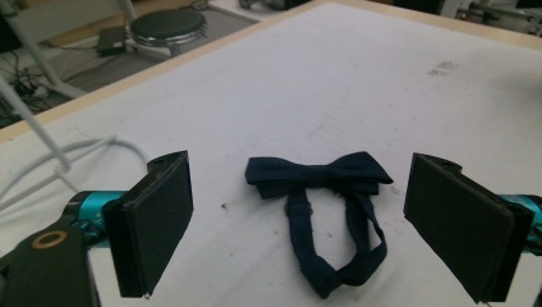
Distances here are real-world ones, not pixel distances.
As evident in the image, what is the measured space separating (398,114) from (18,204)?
38.4cm

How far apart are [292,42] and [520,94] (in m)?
0.313

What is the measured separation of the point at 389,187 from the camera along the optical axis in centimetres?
24.1

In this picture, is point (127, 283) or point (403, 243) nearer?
point (127, 283)

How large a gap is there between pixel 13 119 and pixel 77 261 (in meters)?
1.667

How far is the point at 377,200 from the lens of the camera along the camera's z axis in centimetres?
23.3

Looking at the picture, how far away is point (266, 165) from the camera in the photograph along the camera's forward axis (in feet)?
0.802

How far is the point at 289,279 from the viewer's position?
19.0 cm

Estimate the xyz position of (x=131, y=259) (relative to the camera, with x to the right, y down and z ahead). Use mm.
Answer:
(-34, 25, 66)

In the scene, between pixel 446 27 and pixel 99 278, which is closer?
pixel 99 278

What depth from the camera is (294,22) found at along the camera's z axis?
51.6 cm

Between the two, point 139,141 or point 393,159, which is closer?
point 393,159

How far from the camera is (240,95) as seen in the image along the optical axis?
13.78 inches

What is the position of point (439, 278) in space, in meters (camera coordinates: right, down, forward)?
(0.113, 0.084, 0.186)

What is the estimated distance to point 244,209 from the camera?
0.757ft

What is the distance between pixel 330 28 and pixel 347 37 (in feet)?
0.147

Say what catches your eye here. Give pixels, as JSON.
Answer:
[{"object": "bow tie", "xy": [324, 197]}]

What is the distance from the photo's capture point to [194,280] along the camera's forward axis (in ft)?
0.627
